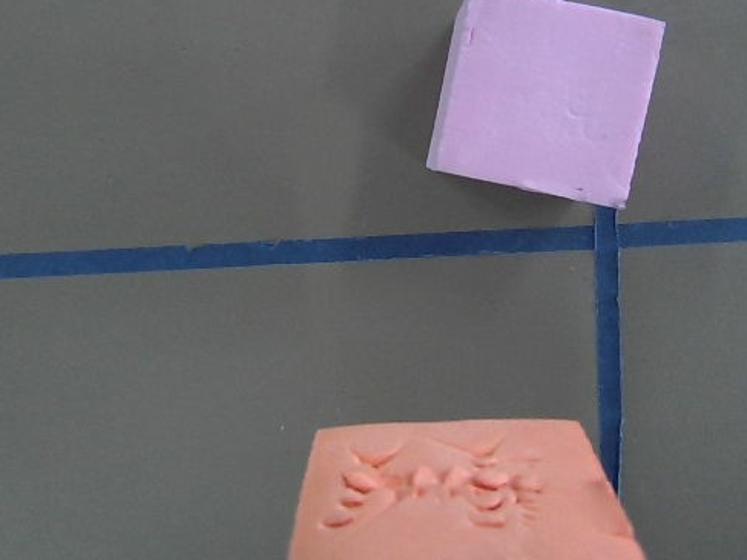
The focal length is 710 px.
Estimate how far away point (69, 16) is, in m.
0.274
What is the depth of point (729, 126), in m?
0.284
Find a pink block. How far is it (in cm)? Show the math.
Location: (549, 77)
Opposite edges: (446, 74), (644, 115)
Span in pixels = √((644 - 446)² + (115 - 74)²) = 202 px
Actual span ≈ 6.3 cm
Distance = focal length × actual span / span in pixels = 710 × 6.3 / 202 = 22.1 cm
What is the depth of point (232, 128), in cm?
27.9
